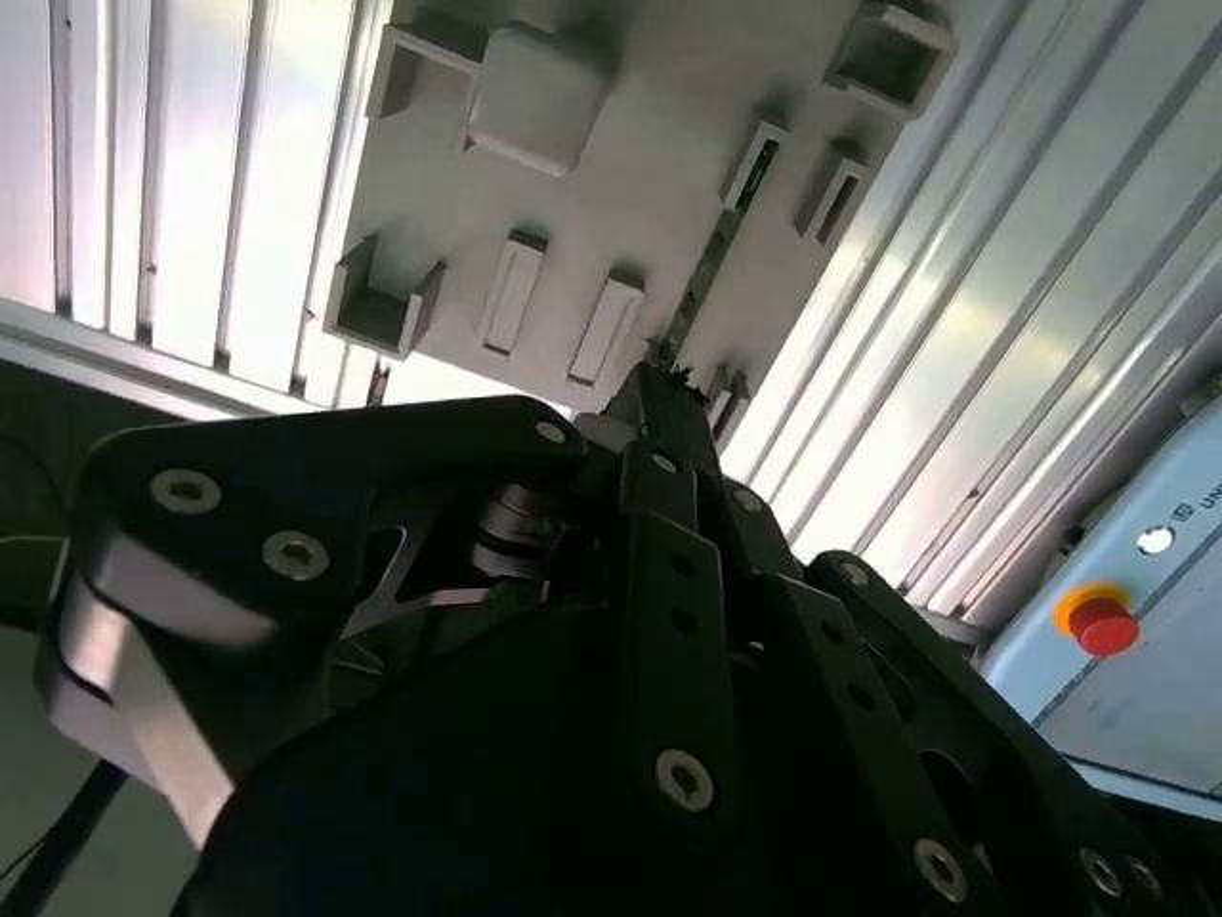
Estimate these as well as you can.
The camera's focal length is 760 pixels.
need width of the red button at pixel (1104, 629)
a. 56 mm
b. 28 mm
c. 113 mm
b. 28 mm

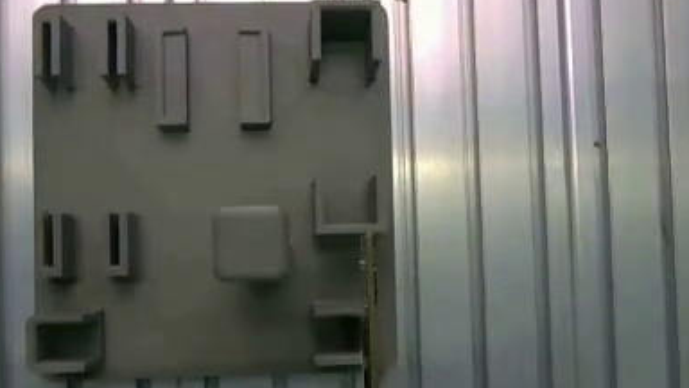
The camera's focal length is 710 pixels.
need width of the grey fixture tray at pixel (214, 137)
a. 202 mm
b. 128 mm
a. 202 mm

